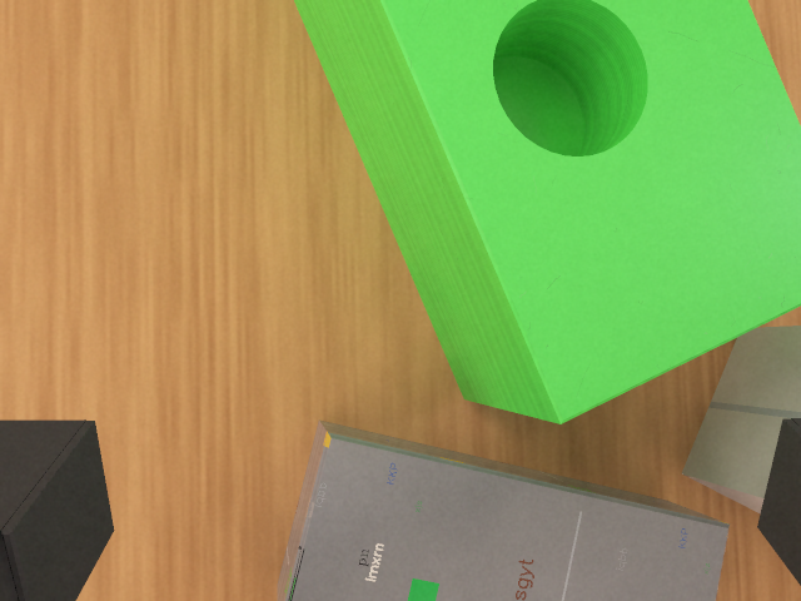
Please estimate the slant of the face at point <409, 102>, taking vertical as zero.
0 deg.
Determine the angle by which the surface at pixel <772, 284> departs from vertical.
90 deg.
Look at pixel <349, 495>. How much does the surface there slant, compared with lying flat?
0 deg.
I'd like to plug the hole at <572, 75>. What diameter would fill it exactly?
0.026 metres.
